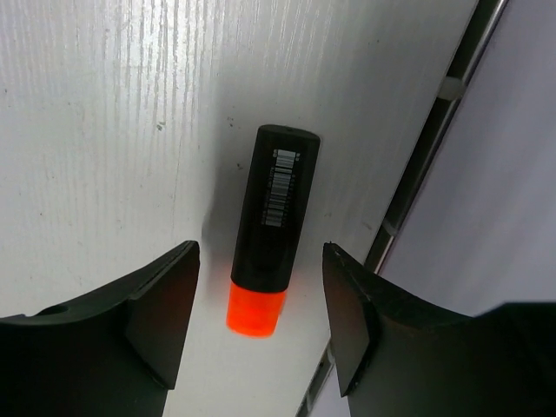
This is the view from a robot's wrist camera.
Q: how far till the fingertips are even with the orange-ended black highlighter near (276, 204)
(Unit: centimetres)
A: 0.7 cm
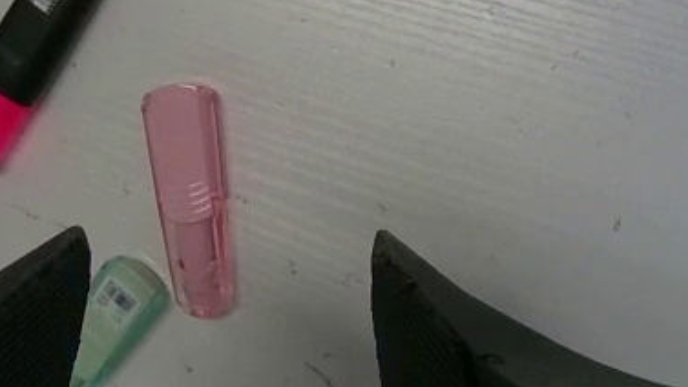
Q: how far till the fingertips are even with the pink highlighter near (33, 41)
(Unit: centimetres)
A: 11.9 cm
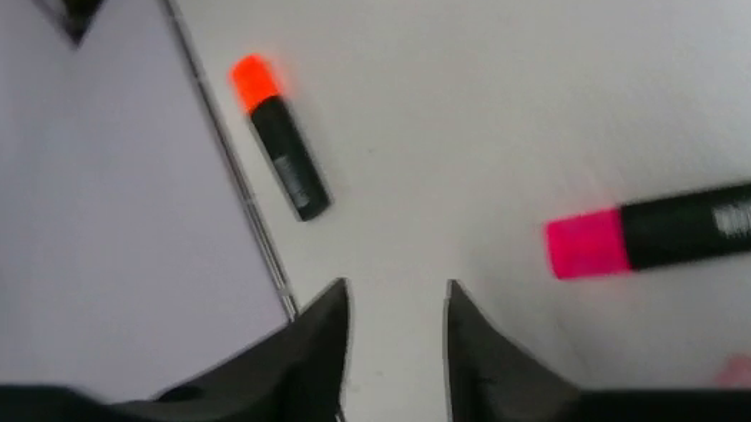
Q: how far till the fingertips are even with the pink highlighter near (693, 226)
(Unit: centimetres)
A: 5.0 cm
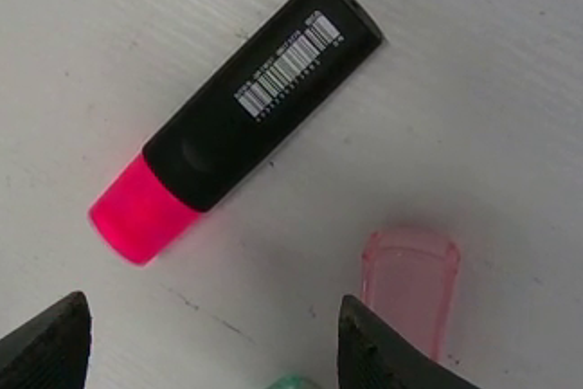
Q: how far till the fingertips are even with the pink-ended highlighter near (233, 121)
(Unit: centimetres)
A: 6.3 cm
